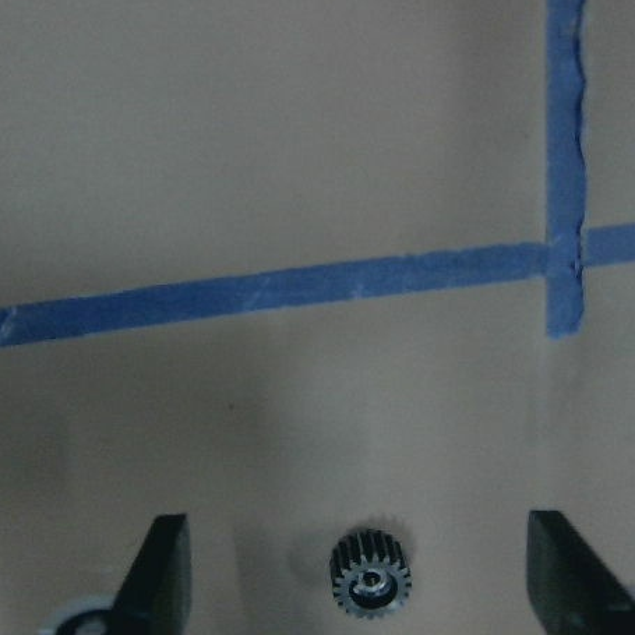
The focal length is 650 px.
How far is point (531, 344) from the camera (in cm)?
16.8
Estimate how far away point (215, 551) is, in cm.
18.1
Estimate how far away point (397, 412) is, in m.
0.17
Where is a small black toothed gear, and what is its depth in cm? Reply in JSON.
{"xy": [367, 564], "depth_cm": 17.4}
